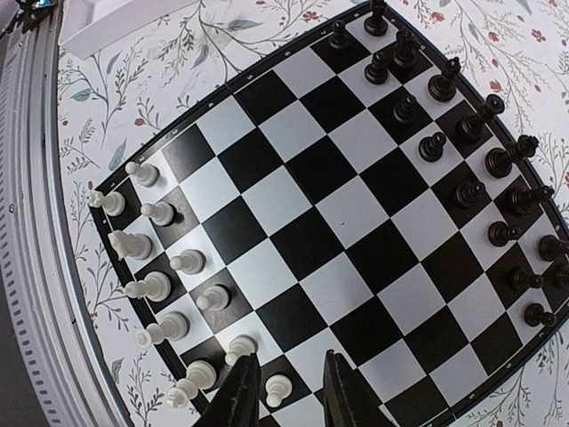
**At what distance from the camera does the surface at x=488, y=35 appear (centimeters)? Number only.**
19.0

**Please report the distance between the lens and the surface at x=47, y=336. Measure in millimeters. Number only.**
212

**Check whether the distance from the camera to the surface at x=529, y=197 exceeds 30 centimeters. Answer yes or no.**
No.

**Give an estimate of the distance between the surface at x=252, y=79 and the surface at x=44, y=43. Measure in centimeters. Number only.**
34.5

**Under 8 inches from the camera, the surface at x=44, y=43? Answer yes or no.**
No.

